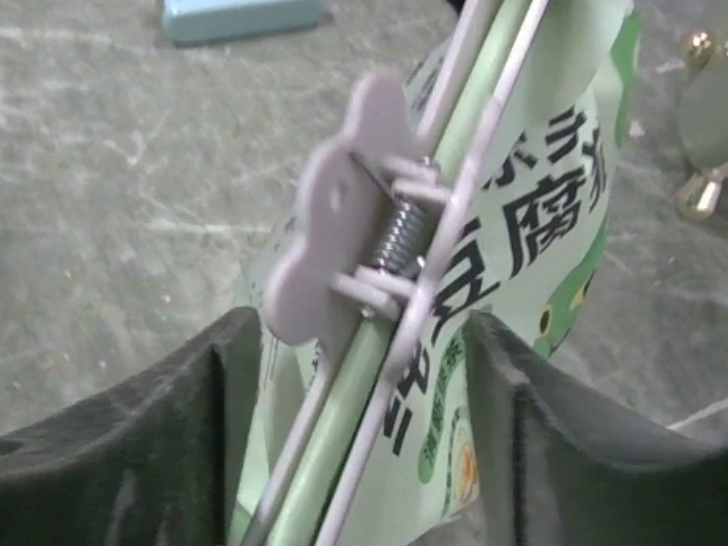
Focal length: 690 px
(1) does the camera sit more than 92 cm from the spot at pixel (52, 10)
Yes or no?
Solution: No.
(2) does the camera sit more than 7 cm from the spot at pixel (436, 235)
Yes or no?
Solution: Yes.
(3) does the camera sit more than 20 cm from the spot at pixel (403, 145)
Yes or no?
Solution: No.
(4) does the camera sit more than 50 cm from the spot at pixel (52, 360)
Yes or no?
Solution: No.
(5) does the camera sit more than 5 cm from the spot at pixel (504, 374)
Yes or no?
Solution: Yes.
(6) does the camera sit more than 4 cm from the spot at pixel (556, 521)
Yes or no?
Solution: Yes.
